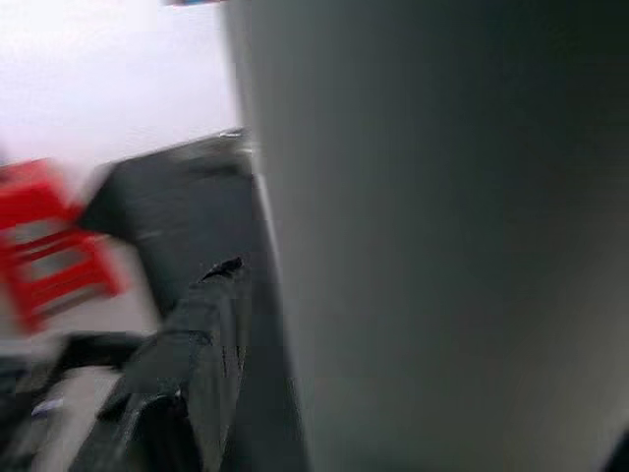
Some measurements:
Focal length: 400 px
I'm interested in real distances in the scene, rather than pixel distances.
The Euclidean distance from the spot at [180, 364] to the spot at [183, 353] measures 0.2 centimetres.
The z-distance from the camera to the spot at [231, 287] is 9.1 centimetres.
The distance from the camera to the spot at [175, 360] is 6.7 centimetres.
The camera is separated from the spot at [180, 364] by 6.6 centimetres.
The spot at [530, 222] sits 5.2 centimetres from the camera.
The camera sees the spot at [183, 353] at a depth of 6.8 centimetres.
